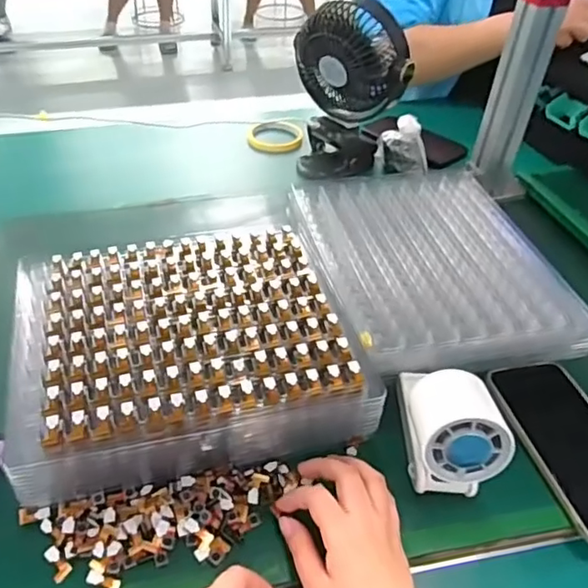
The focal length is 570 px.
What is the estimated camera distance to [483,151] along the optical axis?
0.79 meters

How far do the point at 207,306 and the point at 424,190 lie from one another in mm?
361

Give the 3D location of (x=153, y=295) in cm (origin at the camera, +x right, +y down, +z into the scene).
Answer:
(-12.7, 0.2, 50.4)

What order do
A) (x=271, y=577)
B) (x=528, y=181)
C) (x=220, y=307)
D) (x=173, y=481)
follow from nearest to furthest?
(x=271, y=577) → (x=173, y=481) → (x=220, y=307) → (x=528, y=181)

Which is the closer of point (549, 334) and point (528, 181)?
point (549, 334)

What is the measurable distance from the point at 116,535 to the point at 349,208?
433 mm

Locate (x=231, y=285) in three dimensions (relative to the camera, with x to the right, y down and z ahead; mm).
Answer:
(-58, -8, 521)

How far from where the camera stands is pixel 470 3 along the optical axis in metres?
1.00

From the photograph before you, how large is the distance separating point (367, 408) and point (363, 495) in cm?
7.8

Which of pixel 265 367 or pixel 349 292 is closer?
pixel 265 367

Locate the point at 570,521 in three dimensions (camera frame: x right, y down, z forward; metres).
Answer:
(0.206, 0.170, 0.451)

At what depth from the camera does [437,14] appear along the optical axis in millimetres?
1015

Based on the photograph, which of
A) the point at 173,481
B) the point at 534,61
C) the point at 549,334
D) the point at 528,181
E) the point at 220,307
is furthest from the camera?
the point at 528,181

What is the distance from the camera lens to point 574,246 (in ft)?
2.47

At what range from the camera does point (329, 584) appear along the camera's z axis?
1.200 ft

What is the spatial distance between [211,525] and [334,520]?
94 mm

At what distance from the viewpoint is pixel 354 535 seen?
0.38m

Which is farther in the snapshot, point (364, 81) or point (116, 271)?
point (364, 81)

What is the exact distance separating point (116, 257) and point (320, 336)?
0.711 feet

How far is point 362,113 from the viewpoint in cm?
79.6

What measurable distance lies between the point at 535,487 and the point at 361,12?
57.3cm

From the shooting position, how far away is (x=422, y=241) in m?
0.65

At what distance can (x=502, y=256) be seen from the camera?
63.7 centimetres
